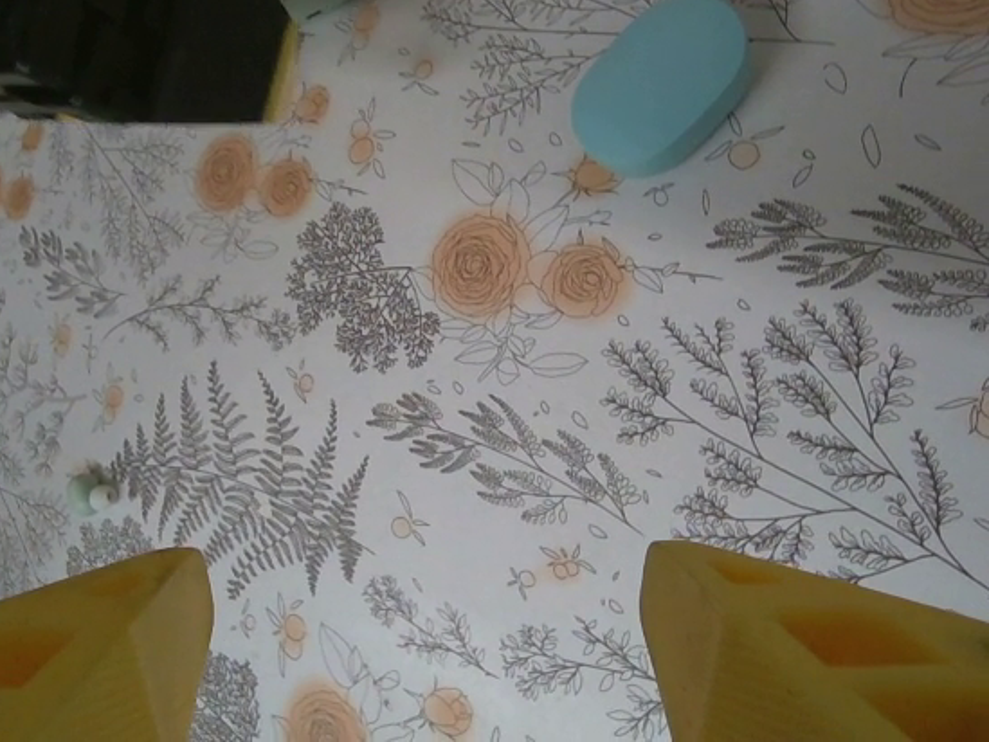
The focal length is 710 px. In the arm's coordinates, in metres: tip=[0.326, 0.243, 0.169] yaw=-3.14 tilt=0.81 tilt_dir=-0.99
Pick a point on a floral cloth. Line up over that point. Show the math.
Floral cloth: at (382, 353)
Going straight down, the gripper lands at: (664, 506)
Gap right in the image ≈ -0.104 m
Gap up in the image ≈ 0.058 m
Image right, in the arm's axes = (cos(yaw), sin(yaw)) = (cos(-3.14), sin(-3.14)) = (-1.000, -0.002)
Image up, in the arm's axes = (-sin(yaw), cos(yaw)) = (0.002, -1.000)
Move = gap right · image right + gap up · image up = -0.104 · (-1.000, -0.002) + 0.058 · (0.002, -1.000) = (0.104, -0.058) m
Goal = tip + move = (0.326, 0.243) + (0.104, -0.058) = (0.430, 0.185) m
Distance to move = √(0.104² + (-0.058)²) = 0.119 m
Lined up before moving (within 0.02 m)? 0.119 ≥ 0.02, so no
